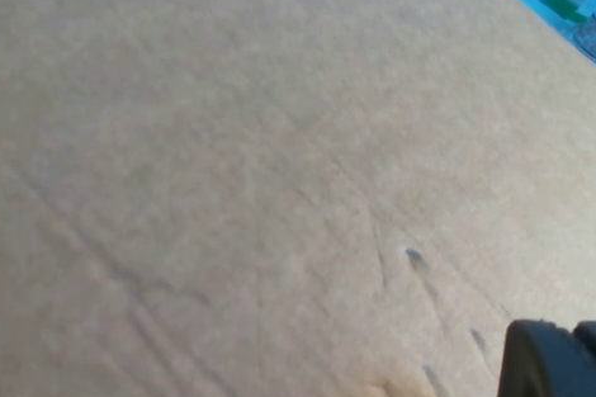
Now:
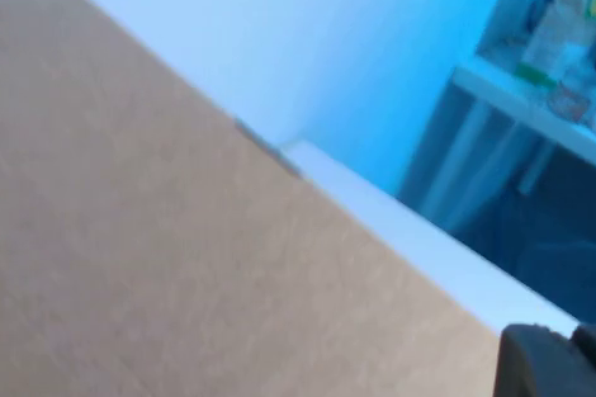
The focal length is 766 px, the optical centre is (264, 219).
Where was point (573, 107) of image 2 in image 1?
out of view
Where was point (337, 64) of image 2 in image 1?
out of view
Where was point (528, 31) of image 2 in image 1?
out of view
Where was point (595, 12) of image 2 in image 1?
out of view
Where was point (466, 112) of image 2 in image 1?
hidden
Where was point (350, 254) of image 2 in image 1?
[576, 75]
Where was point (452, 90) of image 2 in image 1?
hidden
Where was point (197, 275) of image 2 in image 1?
[401, 48]
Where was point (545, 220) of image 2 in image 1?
hidden
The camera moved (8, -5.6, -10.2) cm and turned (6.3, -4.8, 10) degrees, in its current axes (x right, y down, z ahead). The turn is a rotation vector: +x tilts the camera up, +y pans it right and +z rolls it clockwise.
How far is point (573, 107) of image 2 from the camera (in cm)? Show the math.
Same point in image 1: out of view, so can't triangulate
Depth ≈ 143.1 cm
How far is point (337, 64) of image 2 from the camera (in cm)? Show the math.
Same point in image 1: out of view, so can't triangulate
Depth ≈ 106.4 cm
